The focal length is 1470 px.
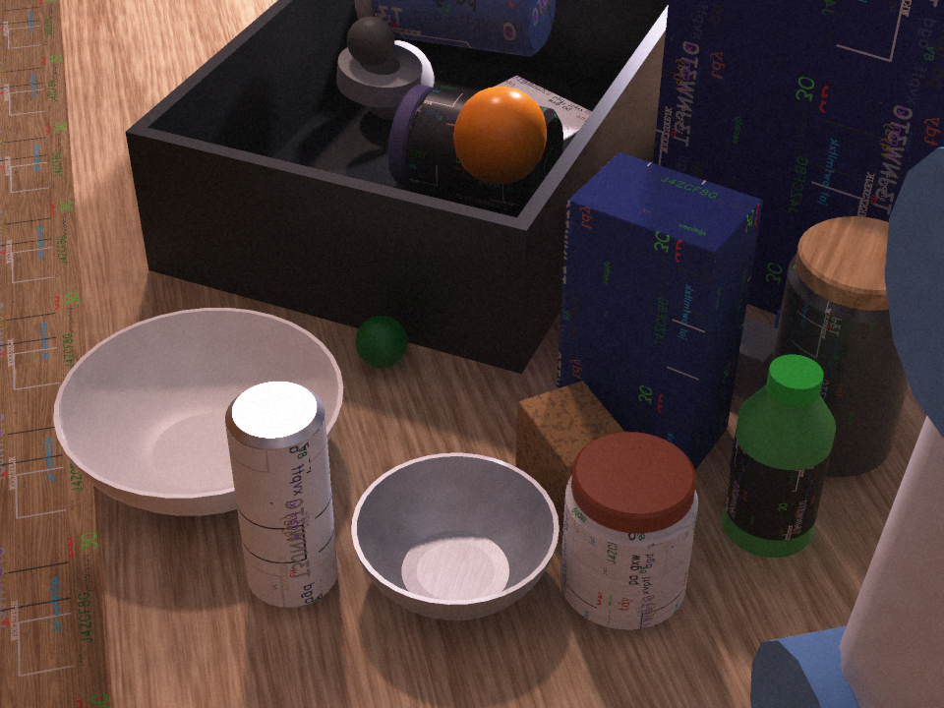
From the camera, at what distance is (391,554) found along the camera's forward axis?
2.853 ft

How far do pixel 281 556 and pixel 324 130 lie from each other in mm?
528

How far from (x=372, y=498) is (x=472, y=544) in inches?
2.70

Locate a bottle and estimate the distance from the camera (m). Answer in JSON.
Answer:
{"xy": [779, 461], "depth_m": 0.832}

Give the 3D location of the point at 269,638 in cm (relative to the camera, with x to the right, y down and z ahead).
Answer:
(-11.4, 16.1, 83.3)

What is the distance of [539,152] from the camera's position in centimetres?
104.9

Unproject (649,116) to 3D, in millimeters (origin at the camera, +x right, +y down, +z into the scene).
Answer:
(141, -189, 1168)

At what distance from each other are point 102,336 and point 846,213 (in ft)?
1.707

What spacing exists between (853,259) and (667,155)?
21.5 centimetres

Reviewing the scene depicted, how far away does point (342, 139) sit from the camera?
1.238 m

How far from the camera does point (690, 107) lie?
100.6 cm

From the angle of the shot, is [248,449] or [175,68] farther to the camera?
[175,68]

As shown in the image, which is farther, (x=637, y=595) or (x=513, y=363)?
(x=513, y=363)

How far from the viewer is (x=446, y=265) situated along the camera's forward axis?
0.979 meters

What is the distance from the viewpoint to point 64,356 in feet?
7.765

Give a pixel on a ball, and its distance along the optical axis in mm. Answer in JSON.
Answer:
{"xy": [381, 341], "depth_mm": 990}

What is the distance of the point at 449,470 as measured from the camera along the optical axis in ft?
2.920

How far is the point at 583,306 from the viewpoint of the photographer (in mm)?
890

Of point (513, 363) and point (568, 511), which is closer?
point (568, 511)
